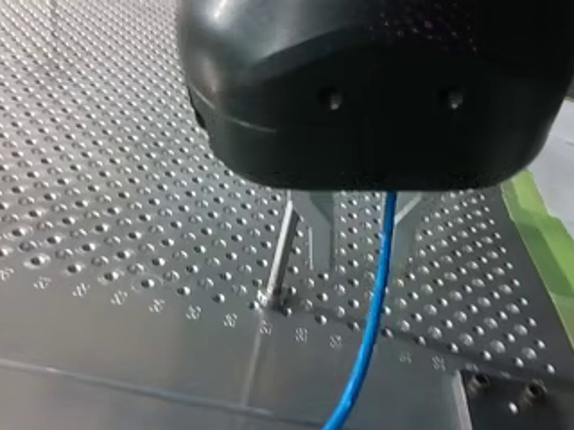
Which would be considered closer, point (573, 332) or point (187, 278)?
point (187, 278)

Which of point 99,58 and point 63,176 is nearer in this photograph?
point 63,176

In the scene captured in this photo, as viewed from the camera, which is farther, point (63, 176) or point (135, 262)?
point (63, 176)

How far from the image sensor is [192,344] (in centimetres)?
27.9

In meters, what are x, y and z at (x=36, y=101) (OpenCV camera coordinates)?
(-0.203, -0.092, 0.461)

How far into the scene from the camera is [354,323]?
0.316 meters

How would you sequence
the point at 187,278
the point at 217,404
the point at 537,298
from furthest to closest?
the point at 537,298
the point at 187,278
the point at 217,404

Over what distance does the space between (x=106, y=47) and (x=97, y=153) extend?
0.224 meters

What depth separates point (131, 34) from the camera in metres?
0.638

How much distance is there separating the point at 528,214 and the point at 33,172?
398 millimetres

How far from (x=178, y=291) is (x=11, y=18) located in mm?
446

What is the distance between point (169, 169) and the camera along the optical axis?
0.415 meters

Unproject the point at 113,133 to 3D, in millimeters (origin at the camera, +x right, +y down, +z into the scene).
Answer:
(-136, -64, 443)

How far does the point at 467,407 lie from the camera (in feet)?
0.897

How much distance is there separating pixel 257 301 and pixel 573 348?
202mm

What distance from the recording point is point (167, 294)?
0.306 m

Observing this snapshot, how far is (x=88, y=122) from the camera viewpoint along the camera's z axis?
45.0cm

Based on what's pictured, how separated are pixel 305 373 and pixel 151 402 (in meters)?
0.076

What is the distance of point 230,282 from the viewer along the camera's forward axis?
0.324 meters

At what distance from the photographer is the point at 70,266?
310 millimetres

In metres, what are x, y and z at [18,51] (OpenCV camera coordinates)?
(-0.252, -0.155, 0.537)

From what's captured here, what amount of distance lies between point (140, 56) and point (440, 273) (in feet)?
1.306

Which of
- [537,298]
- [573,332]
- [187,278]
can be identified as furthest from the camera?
[537,298]
